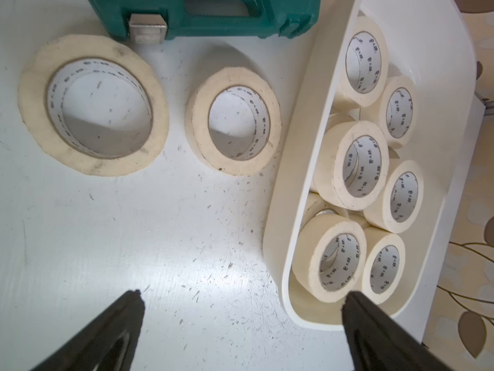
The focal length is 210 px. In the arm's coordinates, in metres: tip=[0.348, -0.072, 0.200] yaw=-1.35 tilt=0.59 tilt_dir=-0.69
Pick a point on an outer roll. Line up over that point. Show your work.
Outer roll: pixel (93, 164)
Going straight down, the gripper lands at: (173, 209)
Gap right in the picture ≈ -0.073 m
Gap up in the picture ≈ 0.054 m
Picture right, in the arm's axes = (cos(yaw), sin(yaw)) = (cos(-1.35), sin(-1.35)) = (0.219, -0.976)
Picture up, in the arm's axes = (-sin(yaw), cos(yaw)) = (0.976, 0.219)
Move = gap right × picture right + gap up × picture up = -0.073 × (0.219, -0.976) + 0.054 × (0.976, 0.219) = (0.037, 0.083) m
Goal = tip + move = (0.348, -0.072) + (0.037, 0.083) = (0.385, 0.011) m
Distance to move = √(0.037² + 0.083²) = 0.091 m
Lined up already (within 0.02 m)? 0.091 ≥ 0.02, so no
